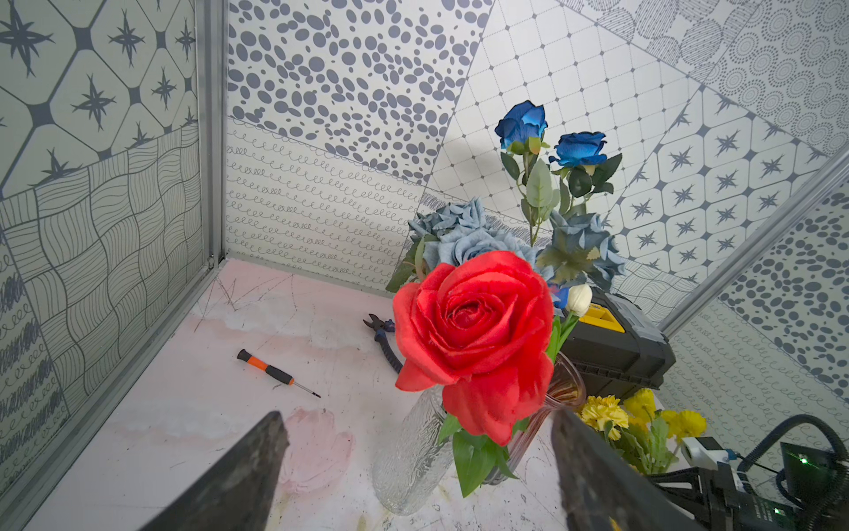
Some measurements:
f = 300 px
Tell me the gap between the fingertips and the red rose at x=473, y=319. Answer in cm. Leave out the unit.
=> 5.8
